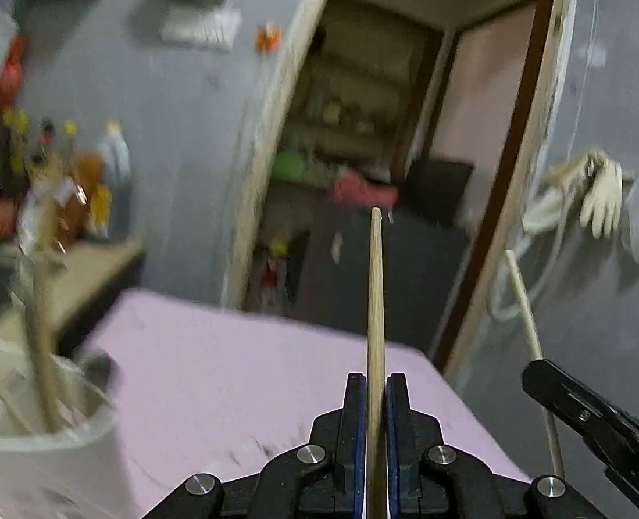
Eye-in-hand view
The surface at (461, 229) is how far from the camera, in cm?
Answer: 133.6
The surface at (445, 329) is how far from the camera, in cm?
Answer: 112.5
The surface at (422, 166) is how far from the camera, in cm?
Answer: 160.5
The surface at (238, 441) is how far from the camera, in cm?
Answer: 28.4
The surface at (365, 138) is how far from the camera, in cm?
Answer: 206.9
